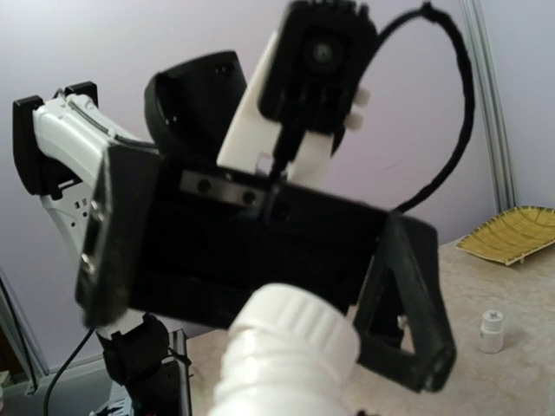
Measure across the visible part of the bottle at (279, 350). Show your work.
Real size ~ 3.0 cm
Opposite edges: (226, 350), (358, 350)
Apparent size = 358 - 226 = 132 px
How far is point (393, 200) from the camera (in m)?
0.869
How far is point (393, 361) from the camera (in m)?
0.147
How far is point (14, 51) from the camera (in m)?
0.645
